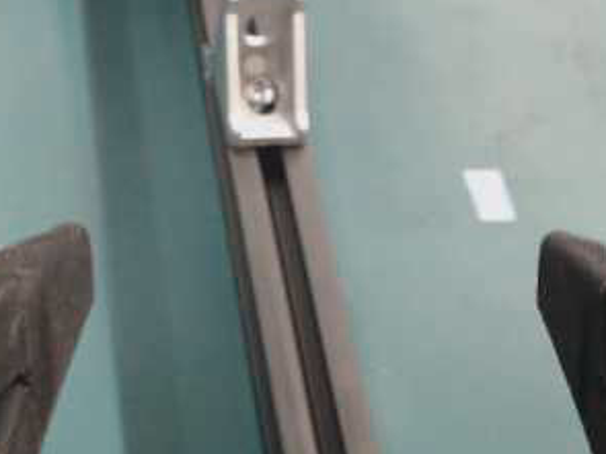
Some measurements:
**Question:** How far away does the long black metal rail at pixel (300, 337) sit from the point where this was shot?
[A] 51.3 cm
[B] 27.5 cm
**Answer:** [B]

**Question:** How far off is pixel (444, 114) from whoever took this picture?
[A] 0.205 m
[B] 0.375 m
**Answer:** [B]

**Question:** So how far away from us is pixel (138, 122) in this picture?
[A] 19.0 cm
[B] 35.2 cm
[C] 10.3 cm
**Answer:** [B]

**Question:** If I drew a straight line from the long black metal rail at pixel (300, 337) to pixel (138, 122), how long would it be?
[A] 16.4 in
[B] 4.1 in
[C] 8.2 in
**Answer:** [B]

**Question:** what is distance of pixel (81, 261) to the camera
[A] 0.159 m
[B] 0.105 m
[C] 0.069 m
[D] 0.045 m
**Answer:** [A]

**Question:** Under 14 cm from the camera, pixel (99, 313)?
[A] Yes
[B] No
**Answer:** [B]

